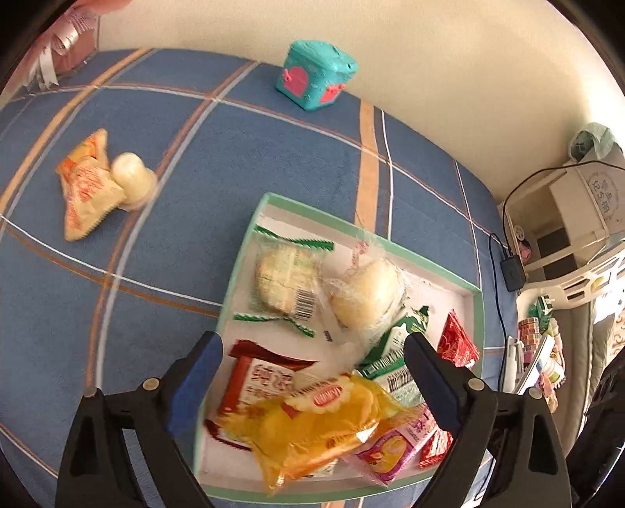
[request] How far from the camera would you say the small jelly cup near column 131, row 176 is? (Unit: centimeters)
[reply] 13.8 cm
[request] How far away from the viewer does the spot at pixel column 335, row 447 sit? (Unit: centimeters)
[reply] 9.9 cm
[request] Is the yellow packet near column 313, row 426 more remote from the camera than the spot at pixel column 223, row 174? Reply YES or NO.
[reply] NO
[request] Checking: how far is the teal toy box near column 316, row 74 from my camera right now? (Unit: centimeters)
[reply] 22.0 cm
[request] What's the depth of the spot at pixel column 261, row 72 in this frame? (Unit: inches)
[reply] 10.6 in
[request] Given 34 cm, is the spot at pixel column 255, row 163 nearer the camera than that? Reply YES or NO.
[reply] YES
